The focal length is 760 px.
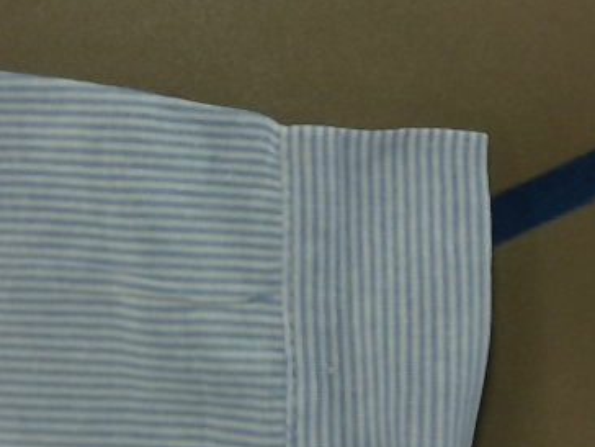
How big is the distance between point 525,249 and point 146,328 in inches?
3.32

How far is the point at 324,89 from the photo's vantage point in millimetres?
168

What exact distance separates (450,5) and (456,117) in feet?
0.082

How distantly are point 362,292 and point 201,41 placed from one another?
0.217 ft

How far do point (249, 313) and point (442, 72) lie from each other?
6.8 centimetres

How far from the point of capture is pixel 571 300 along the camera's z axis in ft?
0.543

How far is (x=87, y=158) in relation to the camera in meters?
0.165

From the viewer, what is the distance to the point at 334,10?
16.7cm

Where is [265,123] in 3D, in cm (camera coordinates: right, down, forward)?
(-0.7, -2.2, 16.3)

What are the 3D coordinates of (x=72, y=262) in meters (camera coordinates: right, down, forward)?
(-0.049, 0.008, 0.166)

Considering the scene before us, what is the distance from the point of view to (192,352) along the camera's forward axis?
16.5 cm

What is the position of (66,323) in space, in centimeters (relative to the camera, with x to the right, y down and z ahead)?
(-5.0, 2.2, 16.7)

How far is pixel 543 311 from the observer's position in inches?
6.53

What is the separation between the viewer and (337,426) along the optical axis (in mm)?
161

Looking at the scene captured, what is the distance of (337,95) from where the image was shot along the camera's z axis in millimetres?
167

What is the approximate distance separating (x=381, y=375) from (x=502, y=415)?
1.17 inches

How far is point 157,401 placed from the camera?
16.6cm

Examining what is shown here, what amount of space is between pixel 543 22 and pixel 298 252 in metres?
0.075
